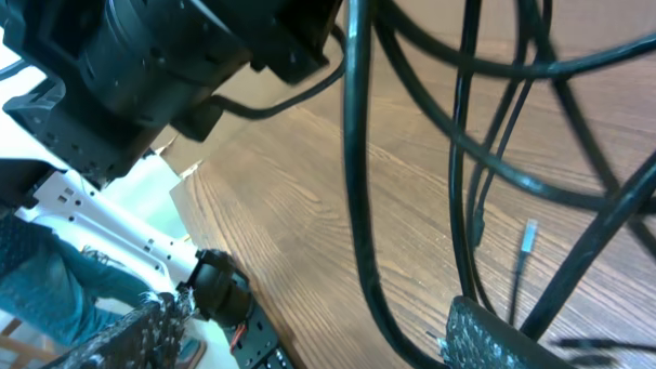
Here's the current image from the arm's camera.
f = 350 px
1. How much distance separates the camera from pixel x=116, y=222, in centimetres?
40.7 cm.
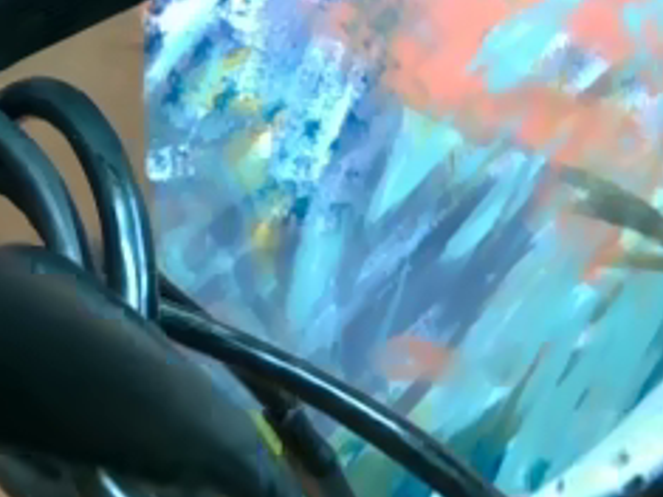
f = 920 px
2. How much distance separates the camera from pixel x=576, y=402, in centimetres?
130.9 cm.
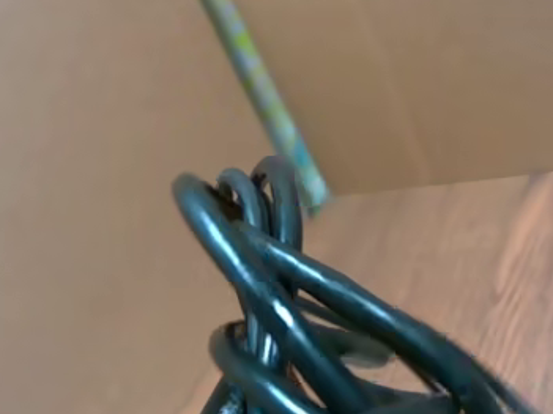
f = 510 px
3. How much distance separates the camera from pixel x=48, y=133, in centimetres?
59.6 cm.
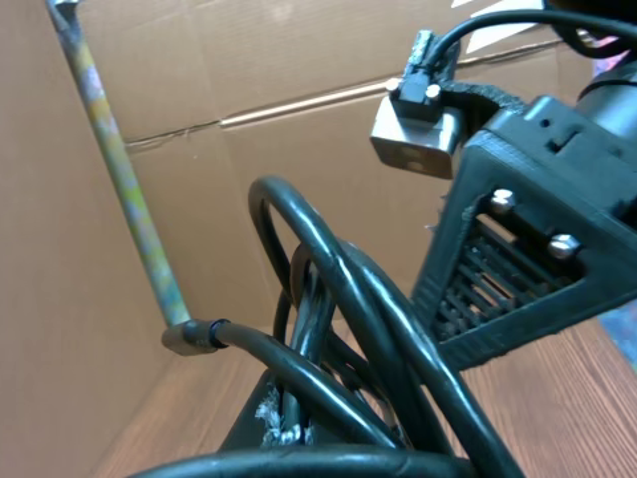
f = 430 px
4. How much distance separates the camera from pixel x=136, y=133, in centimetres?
81.3 cm.
